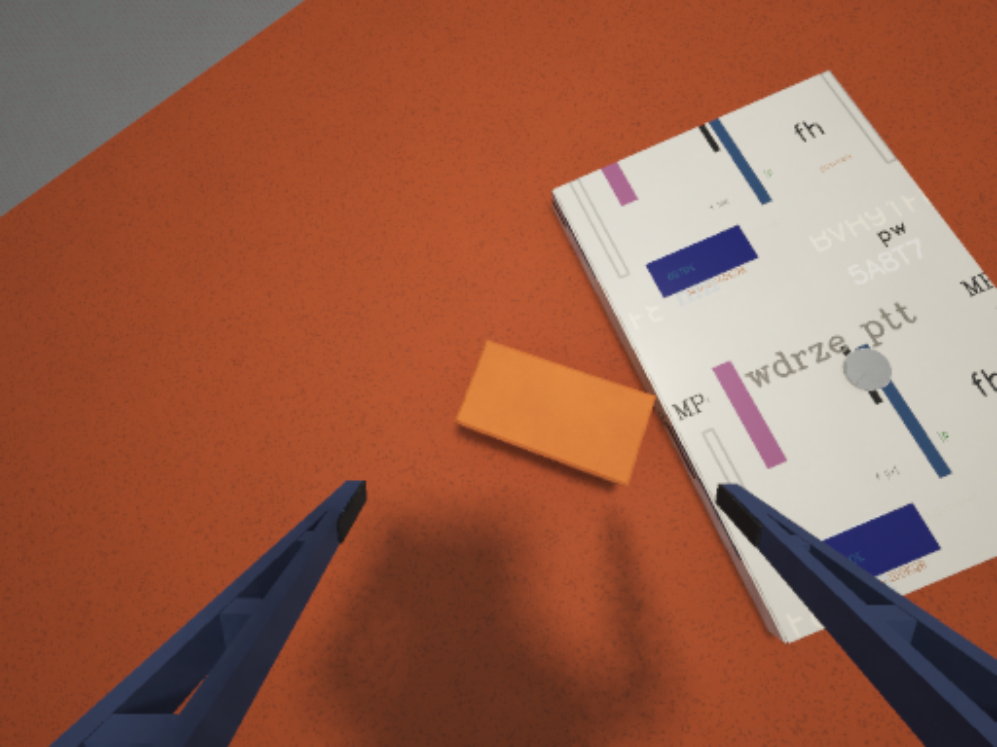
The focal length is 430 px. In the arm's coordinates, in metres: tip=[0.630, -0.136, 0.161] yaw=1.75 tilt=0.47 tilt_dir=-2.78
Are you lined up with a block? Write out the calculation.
Block: at (555, 411)
Going straight down, the gripper lands at: (541, 478)
Error right in the image ≈ 0.007 m
Error up in the image ≈ 0.030 m
Image right, in the arm's axes = (cos(yaw), sin(yaw)) = (cos(1.75), sin(1.75)) = (-0.178, 0.984)
Image up, in the arm's axes = (-sin(yaw), cos(yaw)) = (-0.984, -0.178)
Move = error right * image right + error up * image up = 0.007 * (-0.178, 0.984) + 0.030 * (-0.984, -0.178) = (-0.031, 0.002) m
Goal = tip + move = (0.630, -0.136) + (-0.031, 0.002) = (0.599, -0.134) m
Distance to move = sqrt((-0.031)^2 + 0.002^2) = 0.031 m
Lined up (within 0.02 m)? 0.031 >= 0.02, so no
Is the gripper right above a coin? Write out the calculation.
Coin: at (867, 370)
Going straight down, the gripper lands at: (541, 478)
Error right in the image ≈ 0.150 m
Error up in the image ≈ 0.049 m
Image right, in the arm's axes = (cos(yaw), sin(yaw)) = (cos(1.75), sin(1.75)) = (-0.178, 0.984)
Image up, in the arm's axes = (-sin(yaw), cos(yaw)) = (-0.984, -0.178)
Move = error right * image right + error up * image up = 0.150 * (-0.178, 0.984) + 0.049 * (-0.984, -0.178) = (-0.075, 0.139) m
Goal = tip + move = (0.630, -0.136) + (-0.075, 0.139) = (0.555, 0.003) m
Distance to move = sqrt((-0.075)^2 + 0.139^2) = 0.158 m
Lined up (within 0.02 m)? 0.158 >= 0.02, so no
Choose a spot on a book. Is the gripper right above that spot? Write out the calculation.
Book: at (772, 320)
Going straight down, the gripper lands at: (541, 478)
Error right in the image ≈ 0.113 m
Error up in the image ≈ 0.075 m
Image right, in the arm's axes = (cos(yaw), sin(yaw)) = (cos(1.75), sin(1.75)) = (-0.178, 0.984)
Image up, in the arm's axes = (-sin(yaw), cos(yaw)) = (-0.984, -0.178)
Move = error right * image right + error up * image up = 0.113 * (-0.178, 0.984) + 0.075 * (-0.984, -0.178) = (-0.094, 0.098) m
Goal = tip + move = (0.630, -0.136) + (-0.094, 0.098) = (0.536, -0.038) m
Distance to move = sqrt((-0.094)^2 + 0.098^2) = 0.136 m
Lined up (within 0.02 m)? 0.136 >= 0.02, so no
